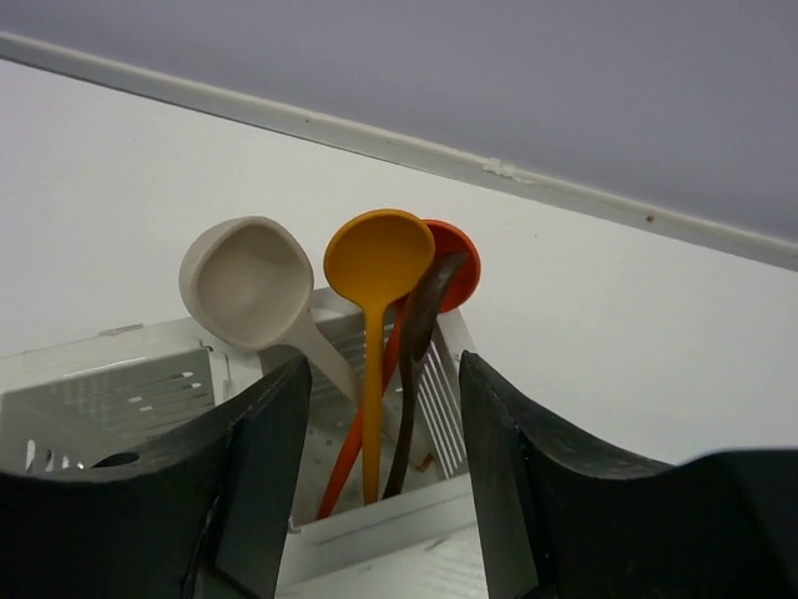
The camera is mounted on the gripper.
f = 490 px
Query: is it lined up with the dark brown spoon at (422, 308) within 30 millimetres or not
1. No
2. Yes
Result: 2
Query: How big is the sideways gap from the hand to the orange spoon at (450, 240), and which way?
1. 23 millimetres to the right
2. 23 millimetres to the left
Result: 1
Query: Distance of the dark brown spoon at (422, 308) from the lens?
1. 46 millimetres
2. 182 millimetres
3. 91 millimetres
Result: 2
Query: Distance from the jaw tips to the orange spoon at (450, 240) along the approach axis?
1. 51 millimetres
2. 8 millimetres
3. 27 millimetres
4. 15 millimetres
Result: 1
